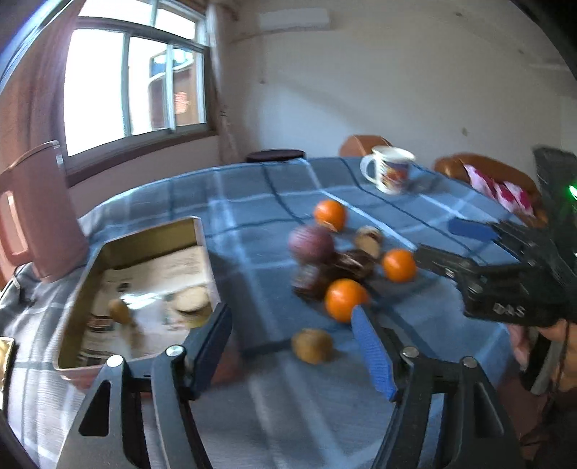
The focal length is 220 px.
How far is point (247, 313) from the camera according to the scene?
189 mm

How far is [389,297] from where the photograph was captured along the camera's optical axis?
0.655ft

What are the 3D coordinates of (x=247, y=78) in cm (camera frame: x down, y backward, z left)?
(-201.4, -201.1, 50.7)

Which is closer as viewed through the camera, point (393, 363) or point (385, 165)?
point (393, 363)

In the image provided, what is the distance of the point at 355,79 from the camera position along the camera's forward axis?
1861 millimetres

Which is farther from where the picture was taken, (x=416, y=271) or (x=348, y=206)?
(x=348, y=206)

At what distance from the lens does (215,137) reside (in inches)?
83.79

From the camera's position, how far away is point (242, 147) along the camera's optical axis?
8.217 feet

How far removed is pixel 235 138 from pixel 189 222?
8.582ft

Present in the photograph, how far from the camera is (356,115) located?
83.03 inches

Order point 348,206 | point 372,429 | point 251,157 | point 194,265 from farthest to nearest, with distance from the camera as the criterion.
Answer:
point 251,157, point 348,206, point 194,265, point 372,429

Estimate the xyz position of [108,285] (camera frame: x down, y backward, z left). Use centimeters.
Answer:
(4.6, -20.7, 23.0)

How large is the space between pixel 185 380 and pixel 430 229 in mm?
384

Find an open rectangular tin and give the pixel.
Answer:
[90, 369]

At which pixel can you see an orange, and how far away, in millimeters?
[344,298], 165 millimeters

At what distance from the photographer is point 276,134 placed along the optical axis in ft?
7.810

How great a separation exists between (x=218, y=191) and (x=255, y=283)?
0.269 m

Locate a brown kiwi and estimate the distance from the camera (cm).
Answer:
[312,345], 13.9 cm

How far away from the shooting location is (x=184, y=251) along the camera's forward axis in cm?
27.5

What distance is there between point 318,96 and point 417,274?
2536 millimetres
